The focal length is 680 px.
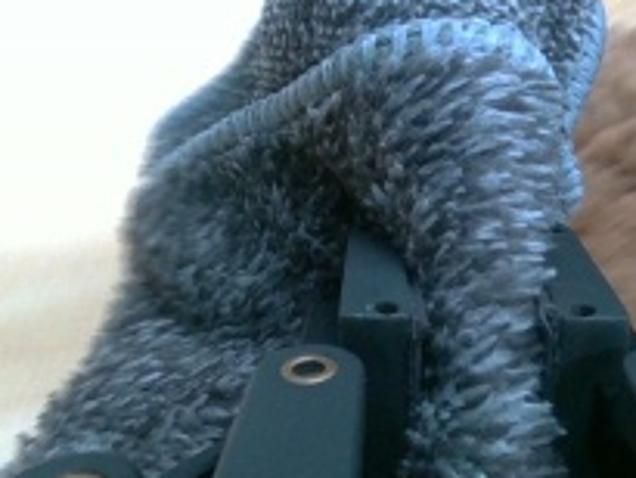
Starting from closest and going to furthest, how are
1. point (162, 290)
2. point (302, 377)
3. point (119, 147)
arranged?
point (302, 377) → point (162, 290) → point (119, 147)

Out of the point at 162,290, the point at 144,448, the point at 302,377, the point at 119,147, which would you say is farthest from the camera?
the point at 119,147

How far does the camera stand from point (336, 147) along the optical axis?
0.347 feet

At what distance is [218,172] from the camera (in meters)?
0.122

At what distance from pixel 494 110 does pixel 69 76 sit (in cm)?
23.8

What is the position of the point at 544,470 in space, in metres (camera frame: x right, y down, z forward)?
(0.027, 0.028, 0.076)

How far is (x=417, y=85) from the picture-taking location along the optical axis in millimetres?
97

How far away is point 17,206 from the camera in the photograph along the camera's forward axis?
24.4 cm

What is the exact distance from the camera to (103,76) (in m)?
0.297

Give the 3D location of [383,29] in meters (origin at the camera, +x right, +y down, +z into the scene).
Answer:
(0.010, -0.031, 0.102)

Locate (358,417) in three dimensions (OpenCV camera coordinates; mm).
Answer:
(4, 18, 67)

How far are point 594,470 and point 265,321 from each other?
0.193 ft

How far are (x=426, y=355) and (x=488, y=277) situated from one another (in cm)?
1.3

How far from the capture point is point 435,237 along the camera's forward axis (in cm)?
9.2

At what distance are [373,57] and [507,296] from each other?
0.133 feet

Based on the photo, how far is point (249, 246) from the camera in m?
0.120

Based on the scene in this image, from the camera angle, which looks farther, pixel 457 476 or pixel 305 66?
pixel 305 66

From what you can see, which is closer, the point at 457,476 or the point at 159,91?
the point at 457,476

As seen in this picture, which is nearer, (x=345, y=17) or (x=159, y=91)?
(x=345, y=17)

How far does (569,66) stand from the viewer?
0.117m

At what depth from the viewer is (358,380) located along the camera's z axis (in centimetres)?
7.3

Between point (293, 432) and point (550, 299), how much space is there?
0.123ft

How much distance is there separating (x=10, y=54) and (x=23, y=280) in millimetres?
114
